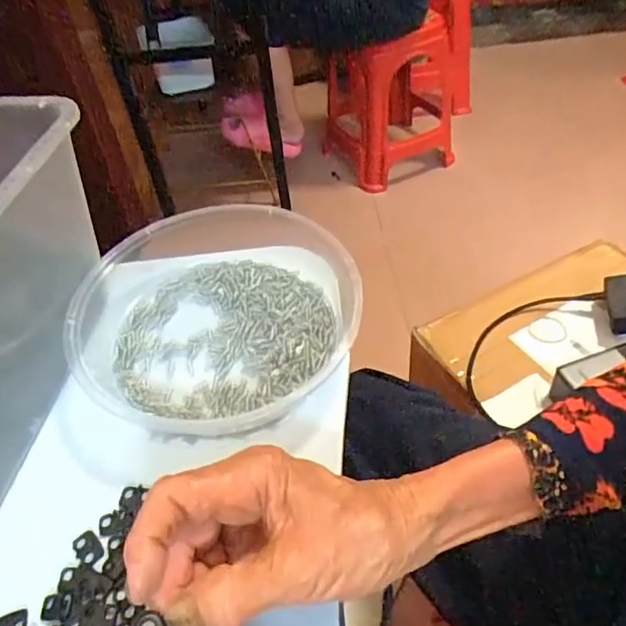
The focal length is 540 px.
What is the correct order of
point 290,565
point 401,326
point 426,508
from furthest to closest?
point 401,326, point 426,508, point 290,565

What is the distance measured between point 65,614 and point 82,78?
4.369 feet

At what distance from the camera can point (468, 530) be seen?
10.49 inches

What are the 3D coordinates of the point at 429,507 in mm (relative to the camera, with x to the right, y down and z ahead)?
(54, 89, 250)

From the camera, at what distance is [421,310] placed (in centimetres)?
210.6

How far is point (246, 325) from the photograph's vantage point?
38.3 centimetres

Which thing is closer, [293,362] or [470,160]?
[293,362]

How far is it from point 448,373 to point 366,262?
4.447ft

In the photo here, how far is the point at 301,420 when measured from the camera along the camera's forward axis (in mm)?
330

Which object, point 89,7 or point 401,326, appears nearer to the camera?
point 89,7

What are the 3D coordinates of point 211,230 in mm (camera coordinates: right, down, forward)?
(-77, -63, 412)

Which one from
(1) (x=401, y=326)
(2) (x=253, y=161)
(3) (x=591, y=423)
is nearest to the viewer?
(3) (x=591, y=423)

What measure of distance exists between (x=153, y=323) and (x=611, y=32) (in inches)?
106.49

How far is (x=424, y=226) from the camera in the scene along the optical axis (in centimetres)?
191.1

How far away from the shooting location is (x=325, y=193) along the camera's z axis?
174.2cm

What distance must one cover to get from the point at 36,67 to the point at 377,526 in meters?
1.447

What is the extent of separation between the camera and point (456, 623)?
16.84 inches

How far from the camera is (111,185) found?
154.1 cm

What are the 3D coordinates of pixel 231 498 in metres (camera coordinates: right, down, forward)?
(-0.036, 0.081, 0.237)

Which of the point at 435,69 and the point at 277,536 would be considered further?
the point at 435,69

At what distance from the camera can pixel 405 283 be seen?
2031 millimetres

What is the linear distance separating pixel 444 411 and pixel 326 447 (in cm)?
20.6

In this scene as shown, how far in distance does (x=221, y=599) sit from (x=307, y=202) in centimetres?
165.8
